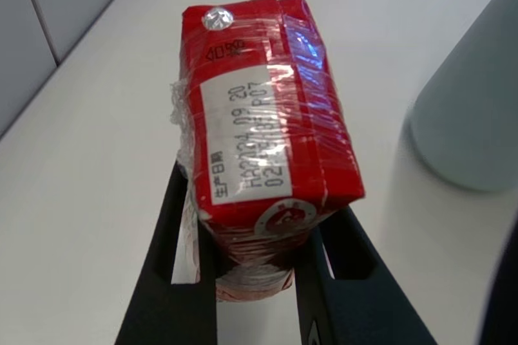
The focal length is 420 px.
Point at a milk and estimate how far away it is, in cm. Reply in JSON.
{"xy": [267, 127], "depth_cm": 9.6}
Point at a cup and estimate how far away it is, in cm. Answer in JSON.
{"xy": [502, 82], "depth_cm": 15.7}
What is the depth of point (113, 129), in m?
0.224
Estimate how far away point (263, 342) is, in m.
0.178
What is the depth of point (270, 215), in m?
0.094
